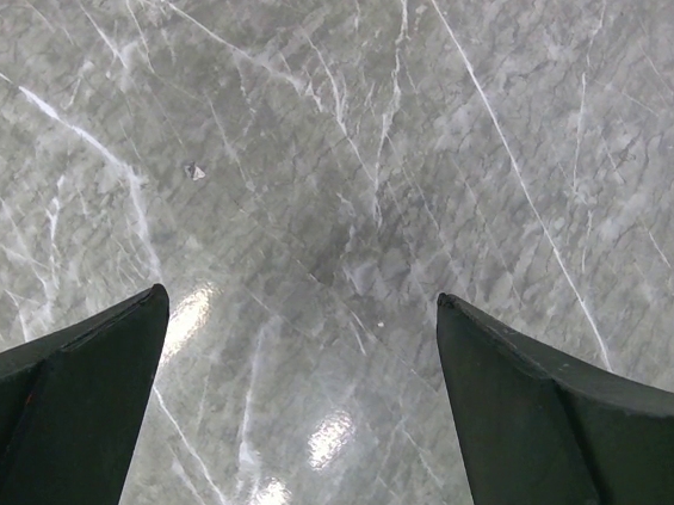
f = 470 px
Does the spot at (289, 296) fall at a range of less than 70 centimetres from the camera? Yes
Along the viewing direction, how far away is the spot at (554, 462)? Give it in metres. 0.076 metres.
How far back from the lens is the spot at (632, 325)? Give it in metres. It's roughly 0.347 metres from the lens.
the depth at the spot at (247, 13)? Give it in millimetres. Maybe 322 millimetres.
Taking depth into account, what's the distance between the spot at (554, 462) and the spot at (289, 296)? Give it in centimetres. My estimate is 24.3 centimetres.
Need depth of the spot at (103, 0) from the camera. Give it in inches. Around 12.1 inches.
